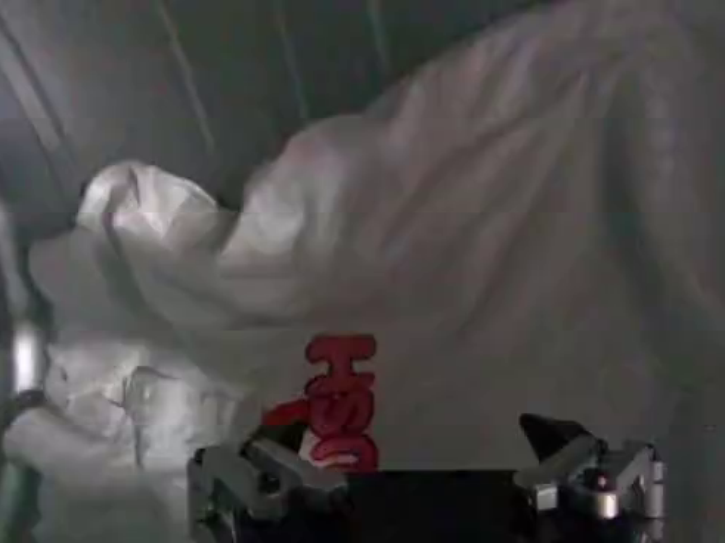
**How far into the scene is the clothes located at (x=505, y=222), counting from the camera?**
About 9.8 in.

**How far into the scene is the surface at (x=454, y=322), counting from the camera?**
About 9.7 in.

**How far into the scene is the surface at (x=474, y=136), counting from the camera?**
About 9.8 in.

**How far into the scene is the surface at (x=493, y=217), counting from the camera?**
About 9.8 in.

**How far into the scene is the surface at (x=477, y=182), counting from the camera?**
About 9.8 in.

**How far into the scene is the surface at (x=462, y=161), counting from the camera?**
About 9.8 in.

